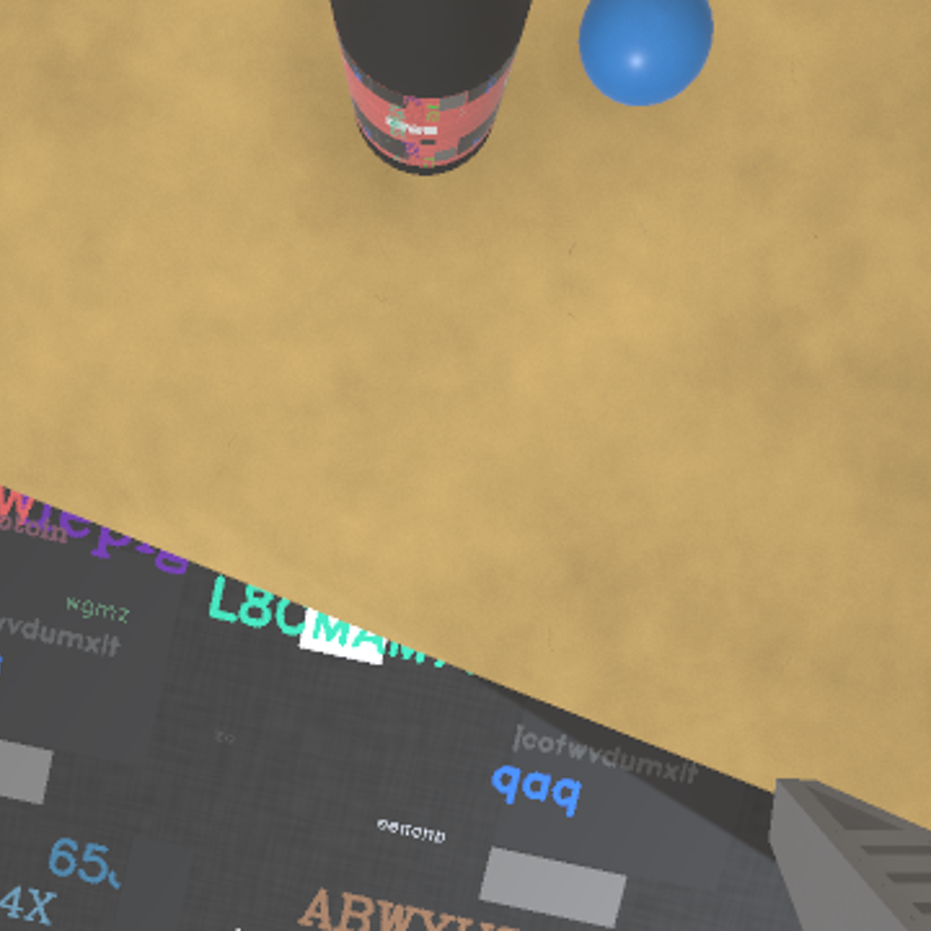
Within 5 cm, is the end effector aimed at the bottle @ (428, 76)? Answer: no
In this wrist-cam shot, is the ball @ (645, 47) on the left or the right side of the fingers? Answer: right
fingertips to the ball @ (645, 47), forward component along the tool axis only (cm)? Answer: About 23.9 cm.
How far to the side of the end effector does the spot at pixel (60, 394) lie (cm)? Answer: Close to 11.9 cm left.
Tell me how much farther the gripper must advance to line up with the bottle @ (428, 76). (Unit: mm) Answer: The bottle @ (428, 76) is 162 mm ahead.
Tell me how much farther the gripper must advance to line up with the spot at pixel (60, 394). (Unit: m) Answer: 0.254 m ahead.
